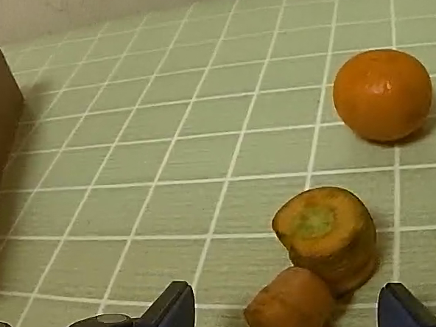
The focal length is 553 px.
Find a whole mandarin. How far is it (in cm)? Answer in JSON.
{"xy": [383, 94], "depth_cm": 22.4}
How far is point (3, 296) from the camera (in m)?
0.22
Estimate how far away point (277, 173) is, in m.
0.24
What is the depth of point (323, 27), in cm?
34.1
